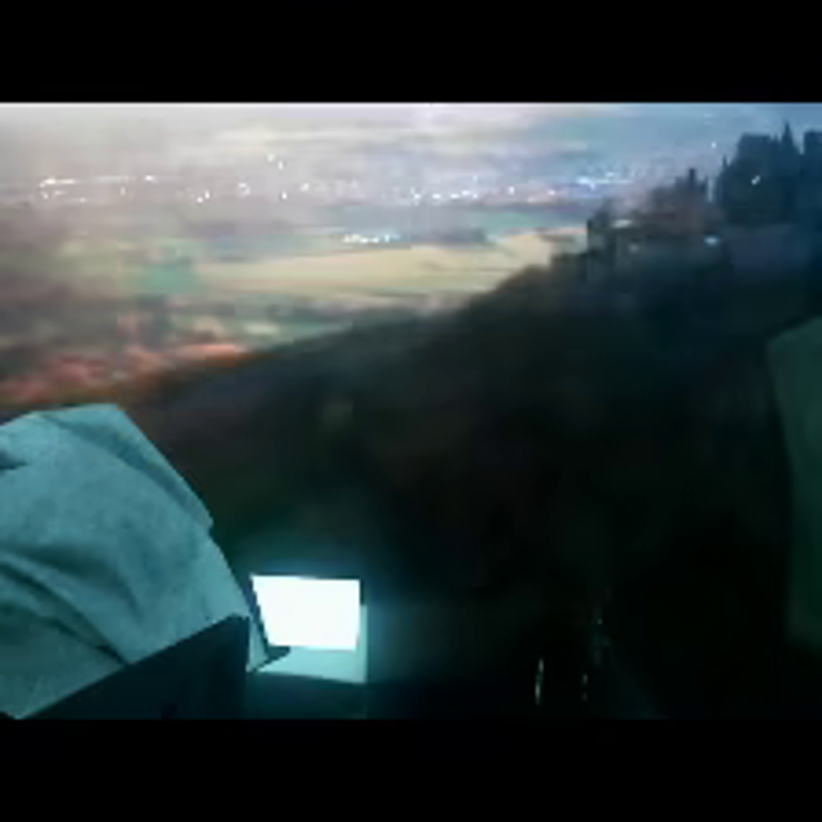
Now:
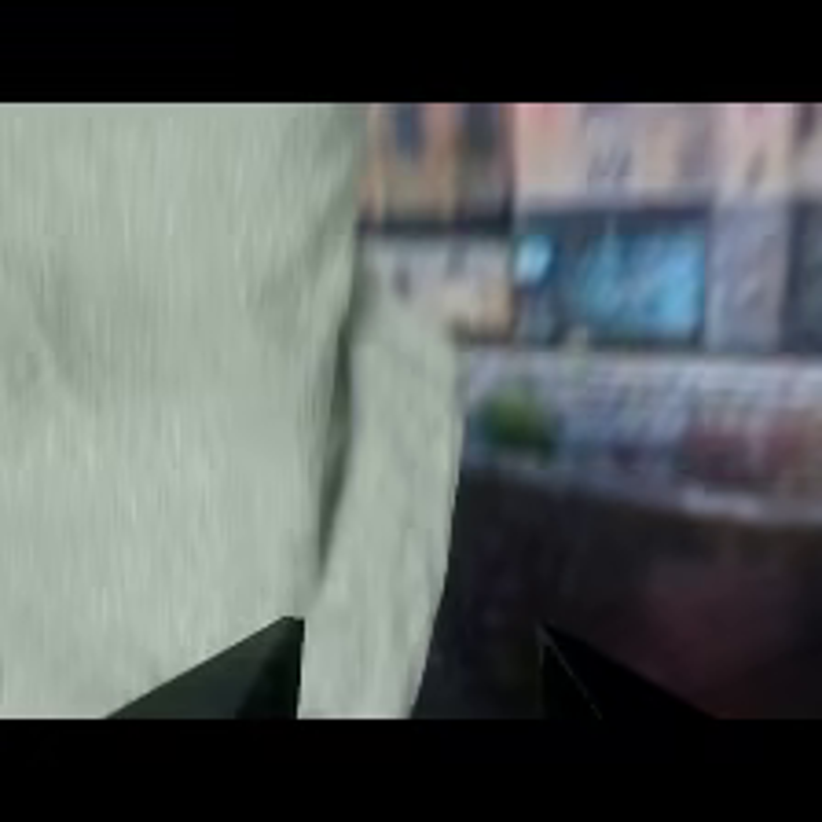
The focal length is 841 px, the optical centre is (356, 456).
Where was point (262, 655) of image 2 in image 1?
on the gripper
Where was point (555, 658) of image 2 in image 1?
on the gripper
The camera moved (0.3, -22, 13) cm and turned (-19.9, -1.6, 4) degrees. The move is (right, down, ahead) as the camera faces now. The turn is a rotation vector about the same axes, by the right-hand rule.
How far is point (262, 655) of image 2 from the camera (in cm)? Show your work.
Same point in image 1: it moves with the camera, so can't triangulate
Depth ~ 14.1 cm
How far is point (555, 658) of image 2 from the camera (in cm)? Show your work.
Same point in image 1: it moves with the camera, so can't triangulate
Depth ~ 14.6 cm
